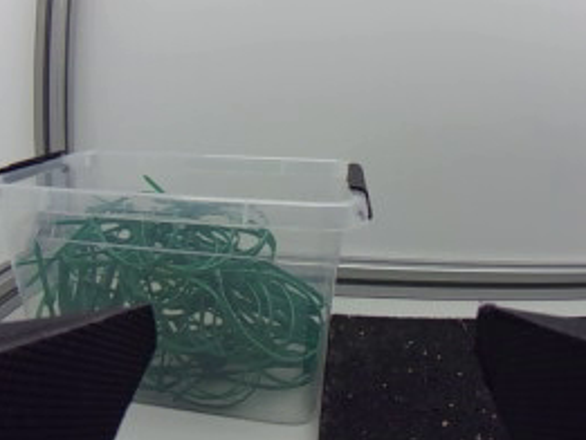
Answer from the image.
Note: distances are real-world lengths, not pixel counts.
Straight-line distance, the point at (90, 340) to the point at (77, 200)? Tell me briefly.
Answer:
About 26.6cm.
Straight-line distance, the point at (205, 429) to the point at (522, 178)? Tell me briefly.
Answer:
About 48.3cm.
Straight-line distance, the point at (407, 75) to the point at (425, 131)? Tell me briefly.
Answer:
About 7.2cm.
